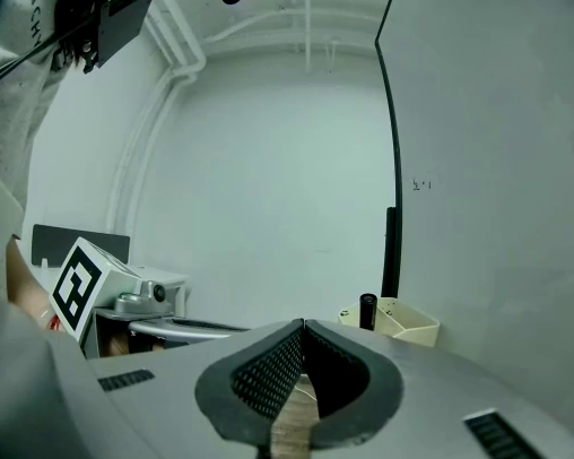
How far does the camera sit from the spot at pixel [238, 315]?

about 140.3 centimeters

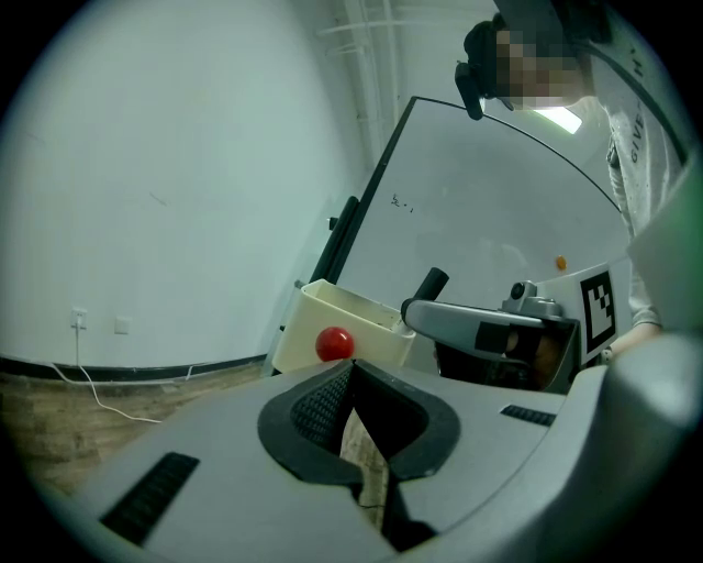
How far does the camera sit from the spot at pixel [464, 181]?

about 28.3 centimeters

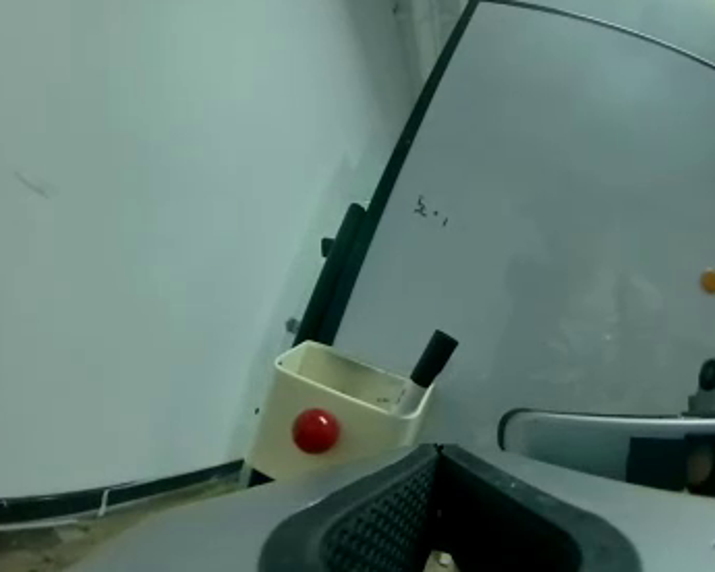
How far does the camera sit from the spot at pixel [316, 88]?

about 172.8 centimeters

